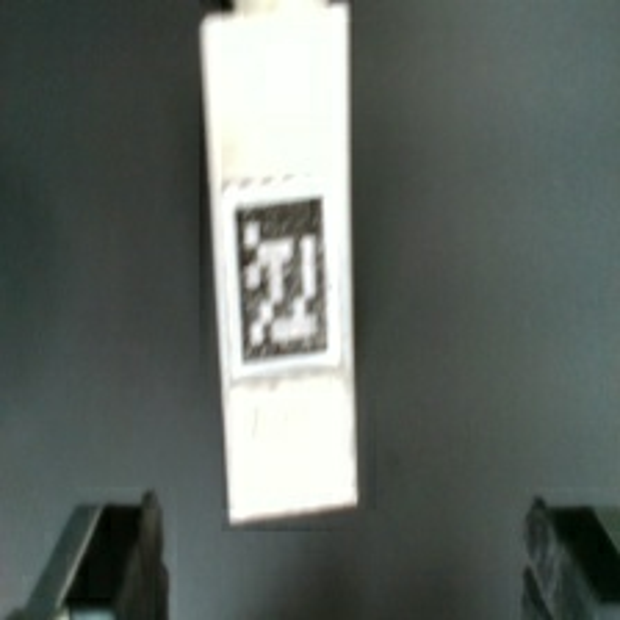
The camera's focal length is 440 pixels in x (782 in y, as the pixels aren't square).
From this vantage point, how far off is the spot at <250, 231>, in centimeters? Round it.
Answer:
It's about 10 centimeters away.
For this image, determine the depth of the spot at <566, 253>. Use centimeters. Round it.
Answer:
Approximately 13 centimeters.
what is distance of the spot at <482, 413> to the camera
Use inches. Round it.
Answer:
It's roughly 5 inches from the lens.
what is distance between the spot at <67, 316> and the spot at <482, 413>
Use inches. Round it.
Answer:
5 inches
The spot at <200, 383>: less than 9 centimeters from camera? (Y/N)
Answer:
N
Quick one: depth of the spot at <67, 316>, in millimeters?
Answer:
Around 126 millimeters.
